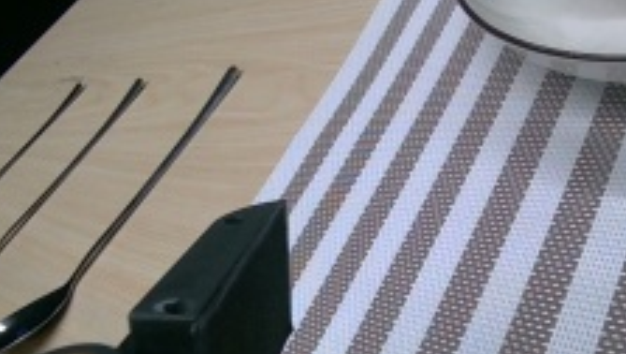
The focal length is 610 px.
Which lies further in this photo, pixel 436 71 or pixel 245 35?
pixel 245 35

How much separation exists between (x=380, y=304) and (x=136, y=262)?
0.443 ft

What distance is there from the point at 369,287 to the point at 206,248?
0.105 metres

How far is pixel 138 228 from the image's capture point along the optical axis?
292 mm

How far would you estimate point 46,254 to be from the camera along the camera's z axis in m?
0.333

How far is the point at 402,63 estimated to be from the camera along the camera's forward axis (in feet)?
0.822

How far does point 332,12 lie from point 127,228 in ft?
0.480

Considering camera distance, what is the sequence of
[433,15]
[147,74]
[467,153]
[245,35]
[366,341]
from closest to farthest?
[366,341]
[467,153]
[433,15]
[245,35]
[147,74]

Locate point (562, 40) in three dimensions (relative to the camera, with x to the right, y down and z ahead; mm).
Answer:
(80, -44, 188)

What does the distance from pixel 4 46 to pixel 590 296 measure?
783 millimetres

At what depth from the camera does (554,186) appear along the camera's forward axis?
164 mm

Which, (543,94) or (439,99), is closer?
(543,94)

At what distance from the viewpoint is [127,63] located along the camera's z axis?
462 mm

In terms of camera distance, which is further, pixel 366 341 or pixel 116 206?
pixel 116 206

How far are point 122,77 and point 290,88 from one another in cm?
19.6

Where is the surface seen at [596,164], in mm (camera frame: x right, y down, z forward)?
(79, -4, 160)

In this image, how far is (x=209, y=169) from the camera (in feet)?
0.951

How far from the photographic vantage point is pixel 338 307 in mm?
185

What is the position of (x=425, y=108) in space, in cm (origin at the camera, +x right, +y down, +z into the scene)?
(4.2, -2.5, 22.2)

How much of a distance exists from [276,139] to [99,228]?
0.106 m

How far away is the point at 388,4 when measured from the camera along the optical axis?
288 mm

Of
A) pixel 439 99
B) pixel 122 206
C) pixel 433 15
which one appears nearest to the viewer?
pixel 439 99

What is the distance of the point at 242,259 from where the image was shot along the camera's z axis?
0.083 meters
